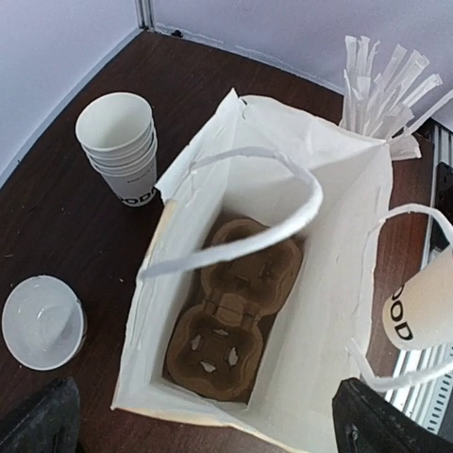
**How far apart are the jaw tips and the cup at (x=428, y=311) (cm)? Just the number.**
20.8

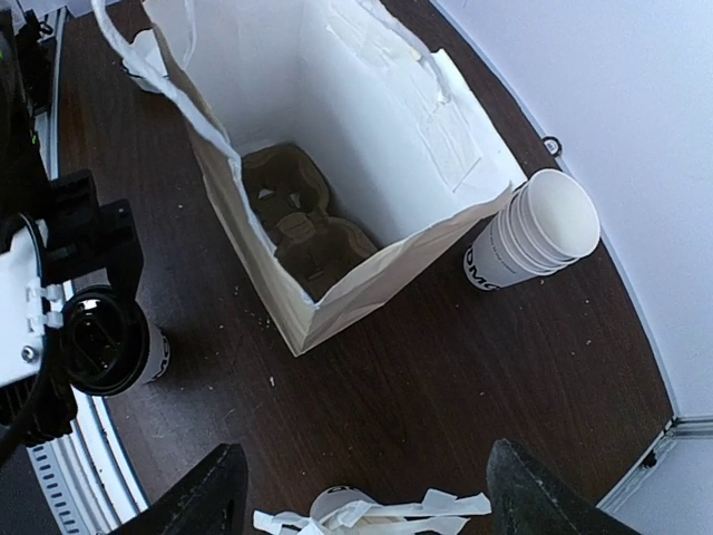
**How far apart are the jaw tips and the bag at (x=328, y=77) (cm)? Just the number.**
27.7

